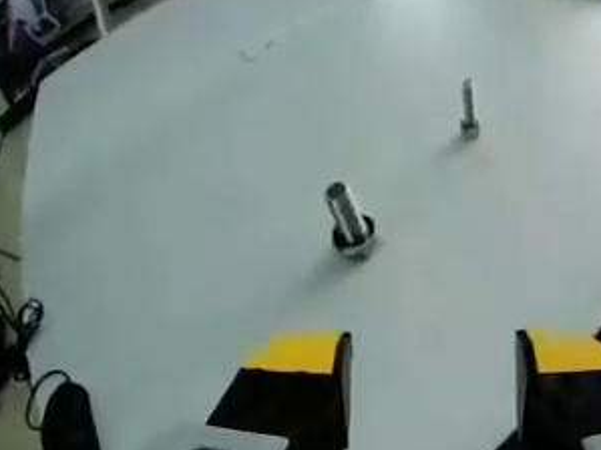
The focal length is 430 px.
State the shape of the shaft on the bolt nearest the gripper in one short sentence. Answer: The shaft is cylindrical.
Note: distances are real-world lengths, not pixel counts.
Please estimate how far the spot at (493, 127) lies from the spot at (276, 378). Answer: 35 cm.
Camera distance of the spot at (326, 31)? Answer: 59 cm.
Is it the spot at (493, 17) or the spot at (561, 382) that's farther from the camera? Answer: The spot at (493, 17).
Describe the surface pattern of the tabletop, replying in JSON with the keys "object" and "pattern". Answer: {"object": "tabletop", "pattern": "plain"}
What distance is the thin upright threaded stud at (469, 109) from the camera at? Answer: 36 cm.
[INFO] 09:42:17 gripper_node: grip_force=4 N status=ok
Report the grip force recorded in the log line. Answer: 4 N
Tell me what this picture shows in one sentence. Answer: Two metal bolts stand upright on a pale tabletop, with black and yellow gripper fingers at the bottom edge and some dark cables off to the left.
